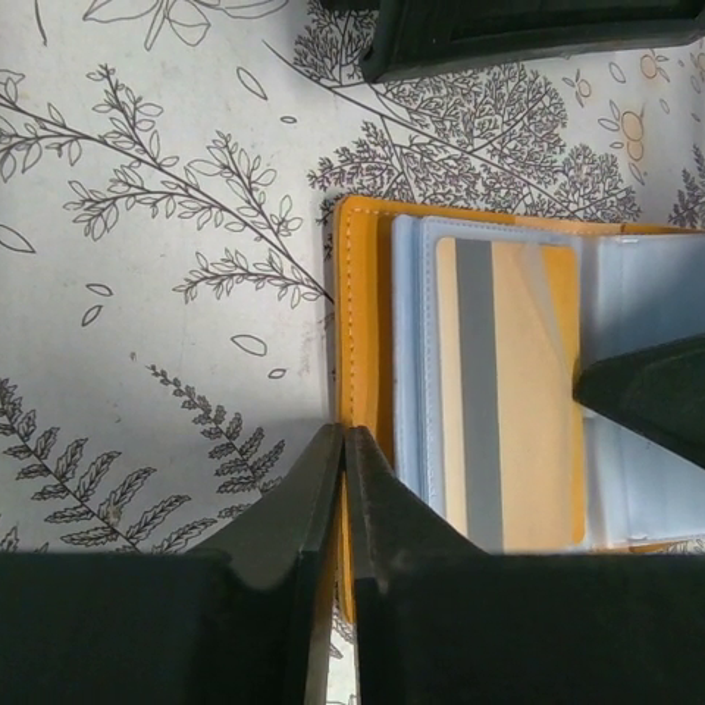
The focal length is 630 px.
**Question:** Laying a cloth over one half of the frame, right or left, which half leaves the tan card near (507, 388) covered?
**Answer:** right

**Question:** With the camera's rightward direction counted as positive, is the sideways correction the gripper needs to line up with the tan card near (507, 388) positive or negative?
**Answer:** positive

